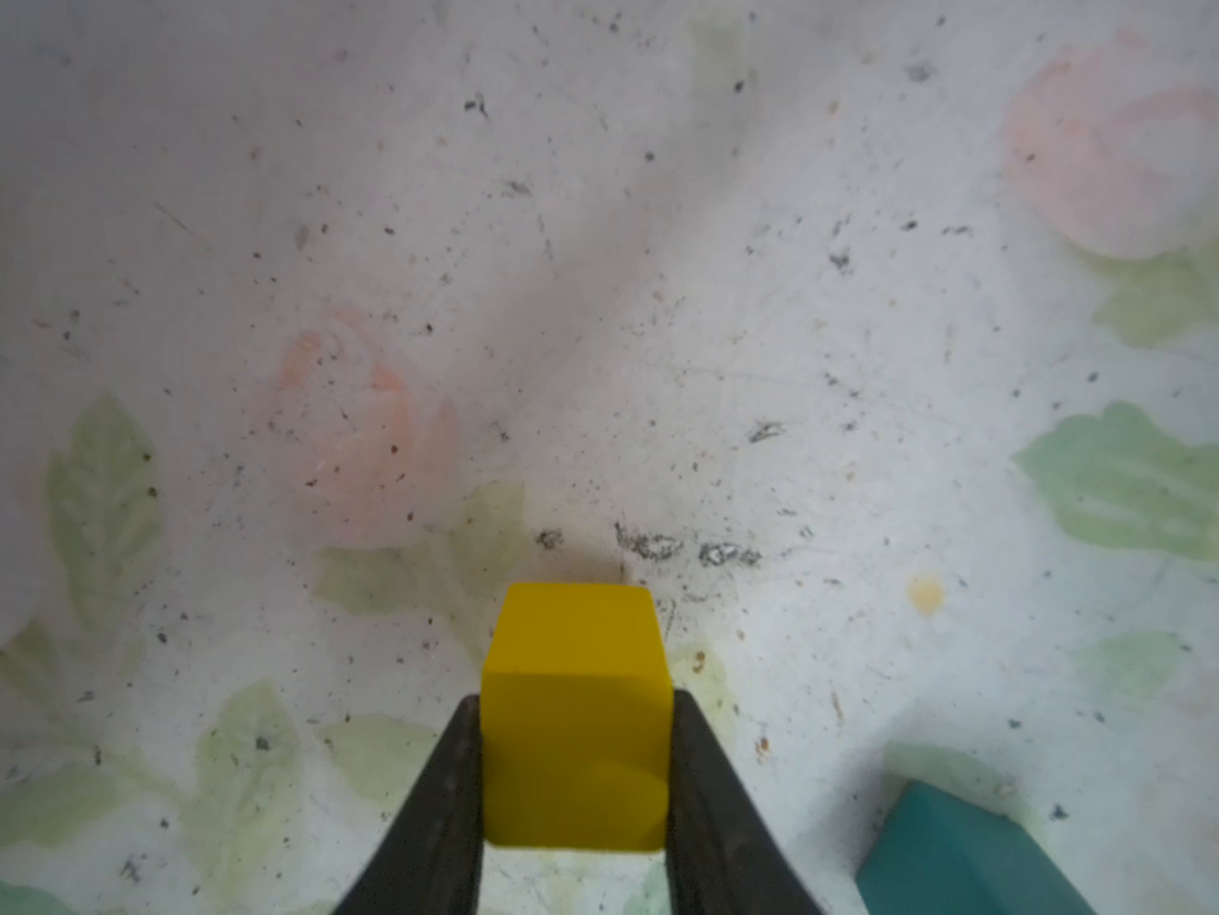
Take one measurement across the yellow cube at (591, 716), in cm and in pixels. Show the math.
Real size ≈ 2.9 cm
Edge pixels: (481, 712), (671, 720)
Size in pixels = √((671 − 481)² + (720 − 712)²) = 190 px
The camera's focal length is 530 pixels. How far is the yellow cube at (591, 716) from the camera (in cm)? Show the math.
Depth = focal length × real size ÷ size in pixels = 530 × 2.9 ÷ 190 = 8.1 cm
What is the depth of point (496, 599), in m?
0.120
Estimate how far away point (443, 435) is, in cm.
11.5
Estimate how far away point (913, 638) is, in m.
0.117
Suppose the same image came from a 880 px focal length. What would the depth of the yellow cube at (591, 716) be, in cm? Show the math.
Depth = focal length × real size ÷ size in pixels = 880 × 2.9 ÷ 190 = 13.4 cm
